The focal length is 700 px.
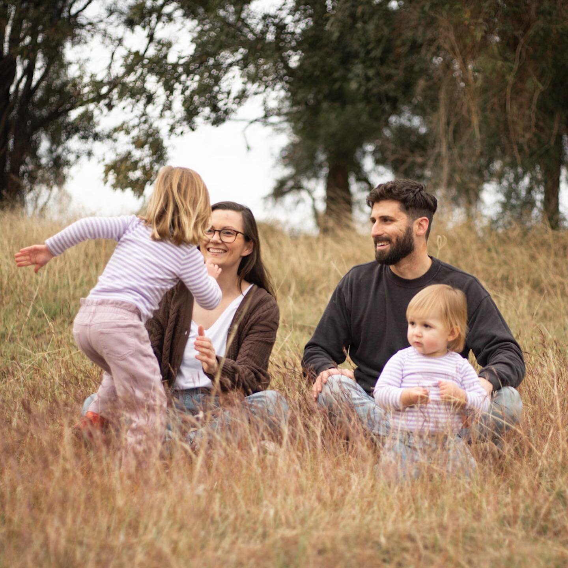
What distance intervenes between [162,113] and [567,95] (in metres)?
5.43

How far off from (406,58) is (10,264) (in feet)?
20.9

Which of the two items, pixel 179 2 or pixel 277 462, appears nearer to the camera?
pixel 277 462

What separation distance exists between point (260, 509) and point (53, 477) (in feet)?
2.93

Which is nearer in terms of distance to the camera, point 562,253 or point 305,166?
point 562,253

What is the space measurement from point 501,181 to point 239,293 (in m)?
7.37

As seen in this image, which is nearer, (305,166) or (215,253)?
(215,253)

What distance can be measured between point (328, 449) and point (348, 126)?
1042 cm

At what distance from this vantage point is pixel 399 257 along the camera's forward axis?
3990 millimetres

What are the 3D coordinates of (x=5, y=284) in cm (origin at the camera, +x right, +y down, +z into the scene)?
(-265, 1, 661)

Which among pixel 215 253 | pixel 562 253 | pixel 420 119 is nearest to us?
pixel 215 253

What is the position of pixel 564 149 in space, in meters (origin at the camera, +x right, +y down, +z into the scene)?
(4.04, -1.94, 10.01)

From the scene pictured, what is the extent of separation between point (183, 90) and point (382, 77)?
2990 millimetres

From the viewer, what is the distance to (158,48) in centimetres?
923

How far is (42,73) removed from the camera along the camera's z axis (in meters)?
11.1

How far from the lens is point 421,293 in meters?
3.48

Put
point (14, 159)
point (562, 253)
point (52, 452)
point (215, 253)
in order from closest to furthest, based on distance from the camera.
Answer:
1. point (52, 452)
2. point (215, 253)
3. point (562, 253)
4. point (14, 159)

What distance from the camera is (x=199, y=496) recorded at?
2652 mm

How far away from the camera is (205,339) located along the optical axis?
11.0ft

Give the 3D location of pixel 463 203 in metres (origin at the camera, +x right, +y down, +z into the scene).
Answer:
(2.76, -1.24, 10.70)

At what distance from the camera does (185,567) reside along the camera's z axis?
2.20 metres

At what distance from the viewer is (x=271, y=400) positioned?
3.76 m

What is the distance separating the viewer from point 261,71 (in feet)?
31.8
